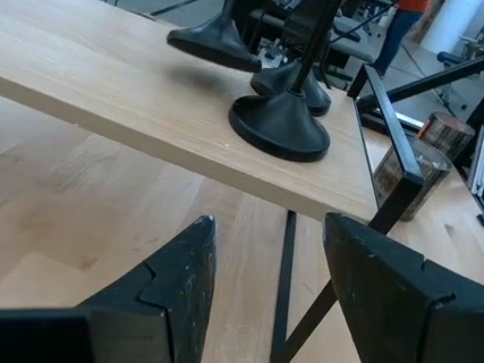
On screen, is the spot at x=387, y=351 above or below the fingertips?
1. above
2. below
2. below

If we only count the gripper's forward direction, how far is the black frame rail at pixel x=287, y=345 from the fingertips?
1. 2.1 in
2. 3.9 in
2. 3.9 in

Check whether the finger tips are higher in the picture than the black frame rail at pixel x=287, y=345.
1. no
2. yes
2. yes

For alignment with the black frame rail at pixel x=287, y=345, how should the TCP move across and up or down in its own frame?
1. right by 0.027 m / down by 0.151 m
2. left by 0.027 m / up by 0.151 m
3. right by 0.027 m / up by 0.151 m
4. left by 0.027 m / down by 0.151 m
1. right by 0.027 m / down by 0.151 m

